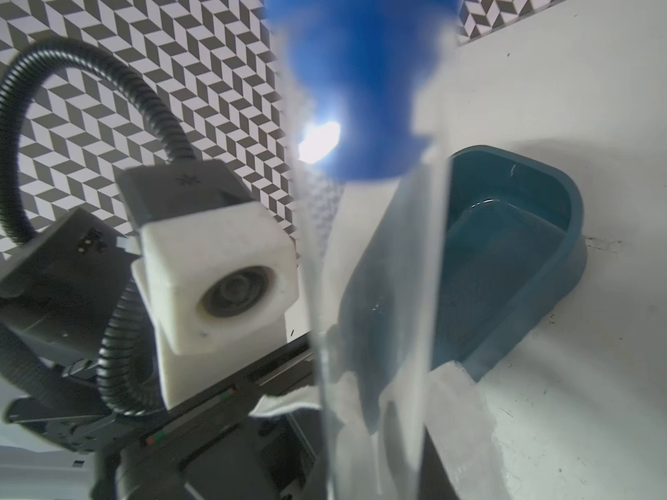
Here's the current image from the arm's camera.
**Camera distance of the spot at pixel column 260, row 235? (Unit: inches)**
Close to 2.7 inches.

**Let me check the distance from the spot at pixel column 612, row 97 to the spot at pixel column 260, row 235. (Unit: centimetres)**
It's about 35.1 centimetres.

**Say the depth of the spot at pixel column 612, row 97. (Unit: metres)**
I'd estimate 0.243 metres.

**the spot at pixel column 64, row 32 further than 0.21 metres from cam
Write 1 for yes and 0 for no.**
1

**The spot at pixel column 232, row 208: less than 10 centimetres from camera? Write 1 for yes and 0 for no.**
1

